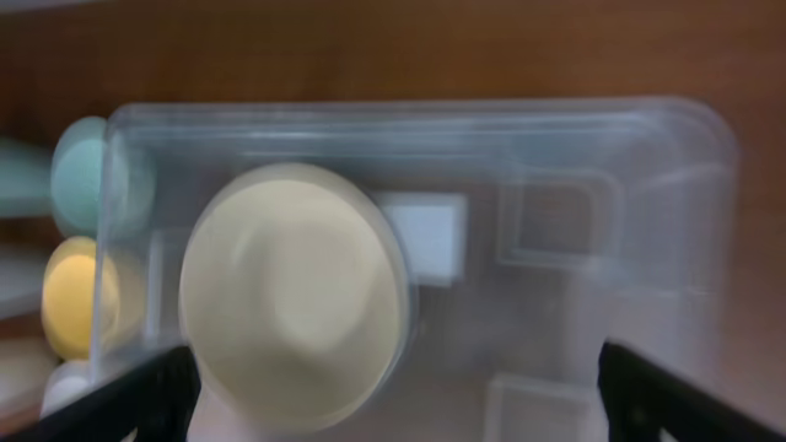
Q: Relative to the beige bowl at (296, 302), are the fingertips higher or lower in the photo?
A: lower
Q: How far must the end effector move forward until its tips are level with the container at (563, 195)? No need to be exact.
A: 219 mm
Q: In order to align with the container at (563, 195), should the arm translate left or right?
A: right
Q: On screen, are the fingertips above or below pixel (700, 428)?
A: above
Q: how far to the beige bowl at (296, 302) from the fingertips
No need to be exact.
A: 283 mm
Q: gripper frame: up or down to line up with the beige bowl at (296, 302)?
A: down
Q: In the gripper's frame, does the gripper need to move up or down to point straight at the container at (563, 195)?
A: down
